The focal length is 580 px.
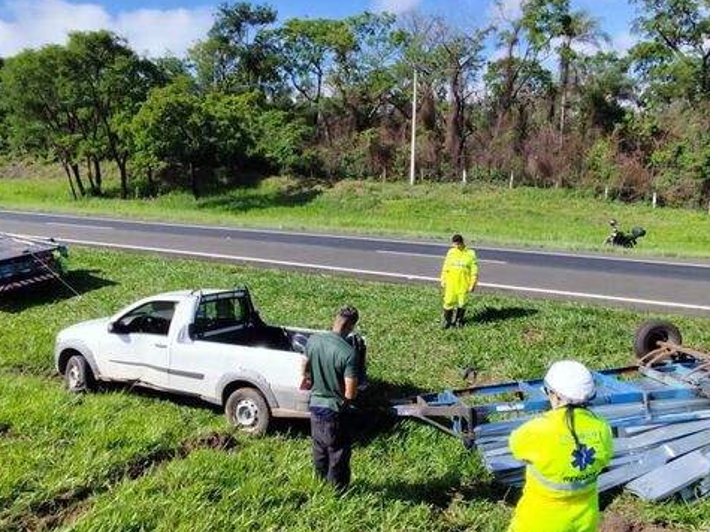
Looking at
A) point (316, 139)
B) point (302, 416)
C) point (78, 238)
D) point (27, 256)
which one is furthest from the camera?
point (316, 139)

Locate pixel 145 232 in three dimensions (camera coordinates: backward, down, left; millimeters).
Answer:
(-23642, -1325, 8332)

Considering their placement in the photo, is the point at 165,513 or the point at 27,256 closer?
the point at 165,513

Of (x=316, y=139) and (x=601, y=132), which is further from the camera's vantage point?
(x=316, y=139)

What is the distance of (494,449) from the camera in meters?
5.51

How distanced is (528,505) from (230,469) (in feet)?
9.14

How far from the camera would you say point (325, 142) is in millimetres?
43408

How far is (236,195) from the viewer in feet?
125

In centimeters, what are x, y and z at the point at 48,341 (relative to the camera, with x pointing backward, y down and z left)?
(-957, 123, 494)

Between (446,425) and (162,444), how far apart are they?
2.90 meters

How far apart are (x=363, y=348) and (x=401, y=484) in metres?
1.28

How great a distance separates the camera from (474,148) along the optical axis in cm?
3946

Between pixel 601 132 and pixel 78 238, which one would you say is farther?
pixel 601 132

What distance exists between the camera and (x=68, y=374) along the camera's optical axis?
7963mm

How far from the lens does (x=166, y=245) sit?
65.8 ft

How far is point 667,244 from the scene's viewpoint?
74.3 feet

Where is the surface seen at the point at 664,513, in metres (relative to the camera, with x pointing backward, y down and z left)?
(-4.85, 2.11, -2.64)

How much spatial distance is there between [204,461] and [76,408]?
2182 millimetres

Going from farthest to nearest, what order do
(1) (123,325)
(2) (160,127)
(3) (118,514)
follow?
(2) (160,127), (1) (123,325), (3) (118,514)

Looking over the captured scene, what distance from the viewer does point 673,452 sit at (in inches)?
208

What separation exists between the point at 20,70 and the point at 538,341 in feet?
125

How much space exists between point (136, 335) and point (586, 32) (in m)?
38.2

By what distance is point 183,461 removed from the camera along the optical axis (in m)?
5.31
